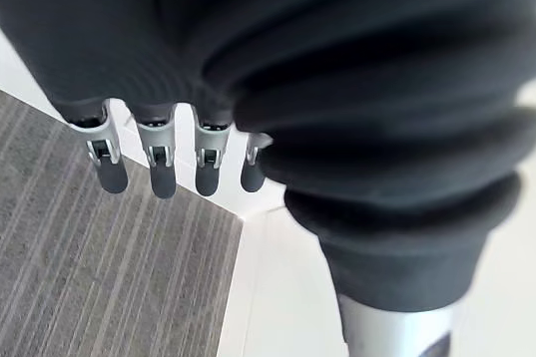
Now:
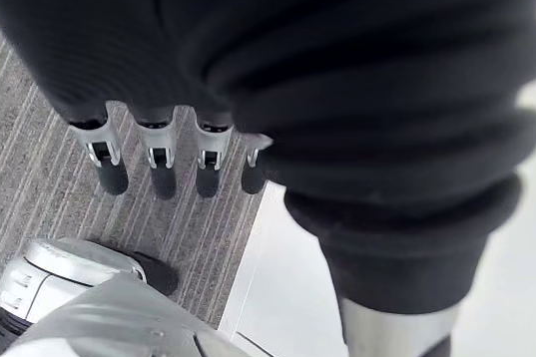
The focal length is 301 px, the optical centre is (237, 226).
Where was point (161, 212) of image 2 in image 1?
[156, 288]
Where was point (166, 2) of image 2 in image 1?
on the gripper
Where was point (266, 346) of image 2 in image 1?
out of view
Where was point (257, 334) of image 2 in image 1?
out of view
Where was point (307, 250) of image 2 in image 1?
[300, 312]
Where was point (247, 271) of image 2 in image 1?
[233, 333]
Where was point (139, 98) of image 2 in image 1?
on the gripper
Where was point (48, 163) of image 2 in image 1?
[49, 250]
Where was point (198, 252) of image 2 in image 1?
[189, 321]
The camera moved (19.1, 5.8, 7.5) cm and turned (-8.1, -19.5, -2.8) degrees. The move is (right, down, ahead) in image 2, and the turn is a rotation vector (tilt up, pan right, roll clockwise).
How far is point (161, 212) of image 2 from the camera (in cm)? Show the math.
Match in image 1: (156, 288)
Lens distortion: small
Corrected for the turn = (156, 288) rotated by (8.1, 19.5, 2.8) degrees = (259, 242)
Parallax in x = 259 − 161 = 98 px
Pixels from centre = 259 − 237 = 22 px
Depth = (focal length × move right − pixels from centre × move ahead) / parallax = (301 × 19.1 − 22 × 7.5) / 98 = (5749.1 − 165) / 98 = 5584.1 / 98 = 57.0 cm
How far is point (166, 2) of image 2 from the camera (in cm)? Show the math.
Match in image 1: it moves with the camera, so can't triangulate
Depth ≈ 5.0 cm
